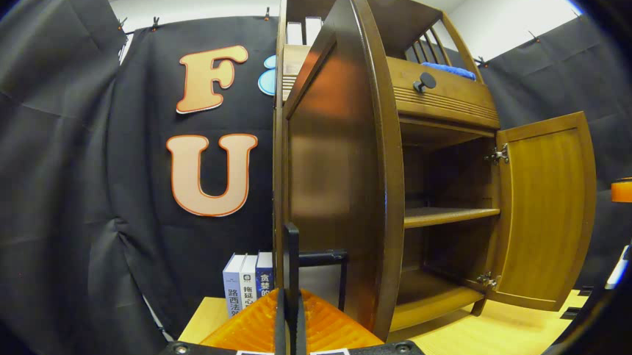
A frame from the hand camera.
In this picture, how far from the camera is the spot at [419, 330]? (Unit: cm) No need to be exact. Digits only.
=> 44
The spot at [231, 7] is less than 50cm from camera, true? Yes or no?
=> No
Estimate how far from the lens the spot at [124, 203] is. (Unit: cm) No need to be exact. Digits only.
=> 61
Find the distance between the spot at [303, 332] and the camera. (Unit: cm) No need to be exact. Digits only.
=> 9
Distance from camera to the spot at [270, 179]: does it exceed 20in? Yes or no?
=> Yes
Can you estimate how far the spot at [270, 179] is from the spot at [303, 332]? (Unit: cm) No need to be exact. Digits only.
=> 66
